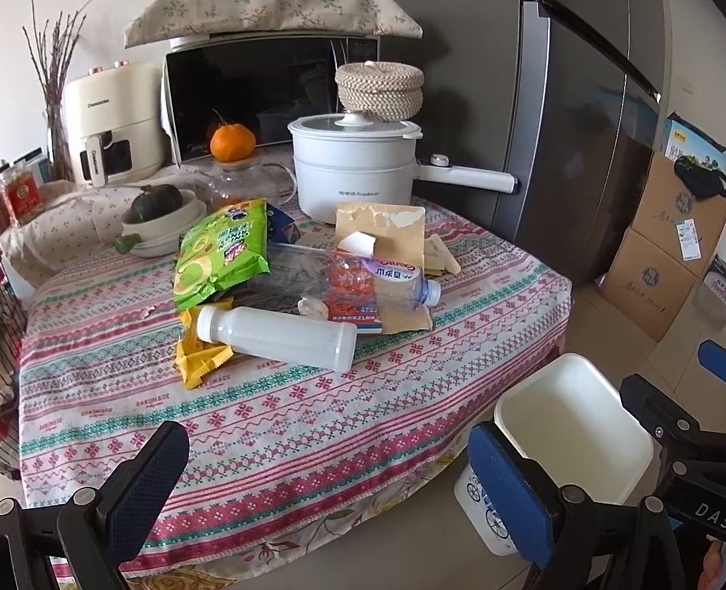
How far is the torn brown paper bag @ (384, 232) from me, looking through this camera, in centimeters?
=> 44.5 centimeters.
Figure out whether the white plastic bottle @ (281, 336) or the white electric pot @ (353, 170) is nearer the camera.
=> The white plastic bottle.
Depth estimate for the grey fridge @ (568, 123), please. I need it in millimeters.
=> 554 millimeters.
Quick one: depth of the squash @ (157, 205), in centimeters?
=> 49.3 centimeters.
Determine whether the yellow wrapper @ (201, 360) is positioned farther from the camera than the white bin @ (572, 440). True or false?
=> False.
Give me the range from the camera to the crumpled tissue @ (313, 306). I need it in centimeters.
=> 39.0 centimeters.
